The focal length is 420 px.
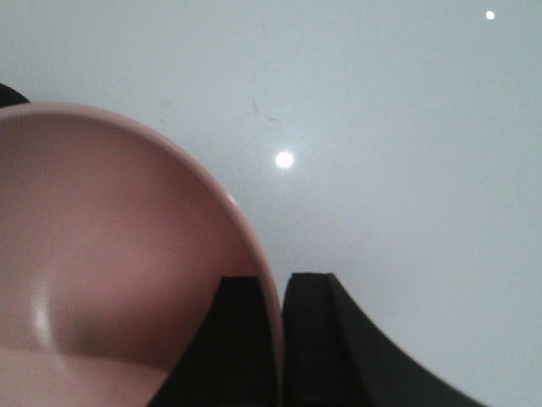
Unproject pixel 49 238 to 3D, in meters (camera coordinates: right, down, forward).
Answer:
(-0.078, 0.016, 0.150)

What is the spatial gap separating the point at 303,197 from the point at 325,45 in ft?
0.498

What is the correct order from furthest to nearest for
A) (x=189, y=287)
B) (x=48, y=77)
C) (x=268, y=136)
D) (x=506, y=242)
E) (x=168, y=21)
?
(x=168, y=21) → (x=48, y=77) → (x=268, y=136) → (x=506, y=242) → (x=189, y=287)

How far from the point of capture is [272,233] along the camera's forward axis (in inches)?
11.68

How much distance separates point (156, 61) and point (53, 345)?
27.6 cm

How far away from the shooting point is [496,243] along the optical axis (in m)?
0.290

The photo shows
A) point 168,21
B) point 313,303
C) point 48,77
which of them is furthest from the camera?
point 168,21

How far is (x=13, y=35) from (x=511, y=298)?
0.464 meters

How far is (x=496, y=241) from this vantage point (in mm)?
290

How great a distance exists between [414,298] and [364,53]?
0.214 meters

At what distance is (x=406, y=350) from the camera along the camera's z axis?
258 millimetres

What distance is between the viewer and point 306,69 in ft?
1.189

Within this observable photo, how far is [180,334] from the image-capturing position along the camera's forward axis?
0.153 m

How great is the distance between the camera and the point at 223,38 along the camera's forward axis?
1.250 feet

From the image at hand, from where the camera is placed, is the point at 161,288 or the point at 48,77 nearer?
the point at 161,288

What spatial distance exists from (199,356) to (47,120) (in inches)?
3.15

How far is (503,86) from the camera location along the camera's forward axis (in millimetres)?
348

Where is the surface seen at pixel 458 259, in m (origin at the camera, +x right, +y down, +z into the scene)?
(0.129, 0.045, 0.285)

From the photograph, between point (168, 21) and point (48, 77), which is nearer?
point (48, 77)

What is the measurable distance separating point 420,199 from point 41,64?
34.0 centimetres

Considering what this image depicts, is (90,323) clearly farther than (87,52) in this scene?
No

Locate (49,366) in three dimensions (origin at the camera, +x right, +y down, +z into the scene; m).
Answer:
(-0.080, 0.063, 0.153)

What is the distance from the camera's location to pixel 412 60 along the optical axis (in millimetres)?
364
